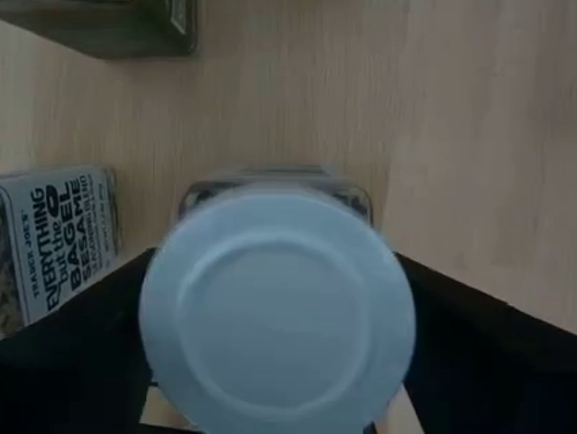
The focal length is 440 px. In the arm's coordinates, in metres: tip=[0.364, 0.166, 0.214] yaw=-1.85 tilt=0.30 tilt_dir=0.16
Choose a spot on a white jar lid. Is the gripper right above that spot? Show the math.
White jar lid: at (274, 311)
Going straight down, the gripper lands at: (277, 270)
Error right in the image ≈ 0.001 m
Error up in the image ≈ 0.002 m
Image right, in the arm's axes = (cos(yaw), sin(yaw)) = (cos(-1.85), sin(-1.85)) = (-0.276, -0.961)
Image up, in the arm's axes = (-sin(yaw), cos(yaw)) = (0.961, -0.276)
Move = error right × image right + error up × image up = 0.001 × (-0.276, -0.961) + 0.002 × (0.961, -0.276) = (0.002, -0.002) m
Goal = tip + move = (0.364, 0.166) + (0.002, -0.002) = (0.366, 0.164) m
Distance to move = √(0.002² + (-0.002)²) = 0.003 m
Lined up (within 0.02 m)? 0.003 < 0.02, so yes
